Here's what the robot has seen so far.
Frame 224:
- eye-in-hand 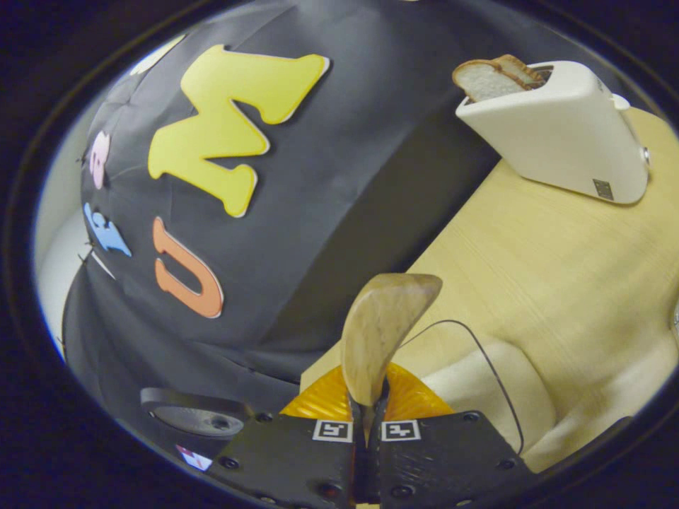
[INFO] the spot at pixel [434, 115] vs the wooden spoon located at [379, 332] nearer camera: The wooden spoon located at [379, 332]
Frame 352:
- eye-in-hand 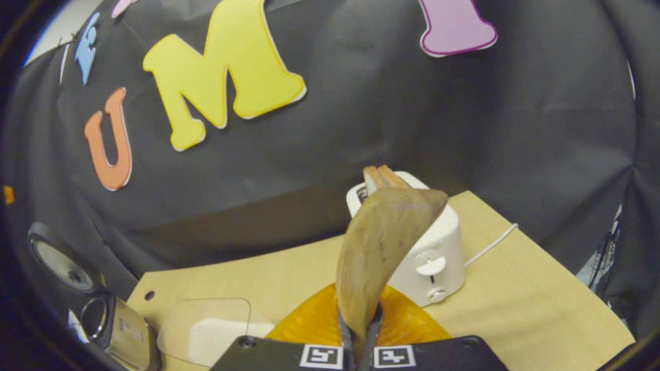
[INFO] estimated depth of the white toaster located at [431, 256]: 0.255 meters
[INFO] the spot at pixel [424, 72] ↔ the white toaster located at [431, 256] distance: 0.330 meters
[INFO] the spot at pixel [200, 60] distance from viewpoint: 0.392 meters
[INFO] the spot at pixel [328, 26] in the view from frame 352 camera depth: 0.340 meters
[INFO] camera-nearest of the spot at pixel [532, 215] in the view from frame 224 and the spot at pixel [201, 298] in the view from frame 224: The spot at pixel [532, 215] in the view from frame 224
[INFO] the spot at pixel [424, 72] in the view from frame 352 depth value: 0.359 meters
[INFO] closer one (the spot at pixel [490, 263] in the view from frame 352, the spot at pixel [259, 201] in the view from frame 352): The spot at pixel [490, 263] in the view from frame 352
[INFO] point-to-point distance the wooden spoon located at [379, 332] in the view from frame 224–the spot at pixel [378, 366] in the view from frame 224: 0.018 meters
